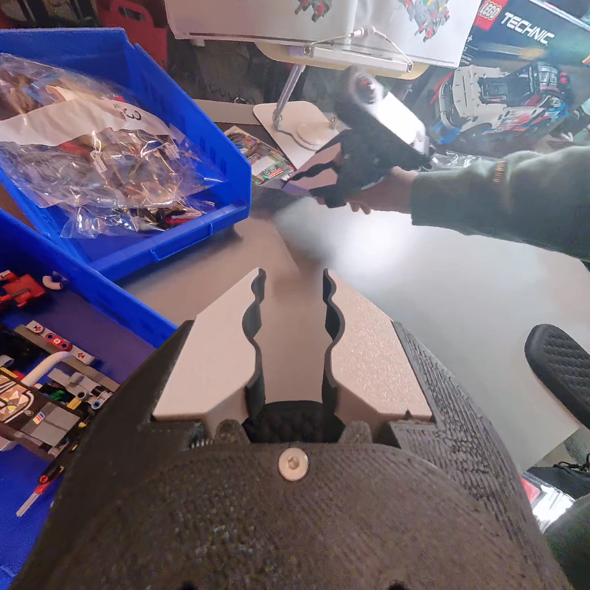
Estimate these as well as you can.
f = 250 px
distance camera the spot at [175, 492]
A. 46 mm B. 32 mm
A. 46 mm
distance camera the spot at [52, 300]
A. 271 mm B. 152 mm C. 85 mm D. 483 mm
A. 271 mm
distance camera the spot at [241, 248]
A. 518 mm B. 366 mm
B. 366 mm
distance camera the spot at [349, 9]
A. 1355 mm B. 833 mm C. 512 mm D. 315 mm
D. 315 mm
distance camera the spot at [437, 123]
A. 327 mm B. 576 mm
B. 576 mm
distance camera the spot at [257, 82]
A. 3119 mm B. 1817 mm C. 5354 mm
B. 1817 mm
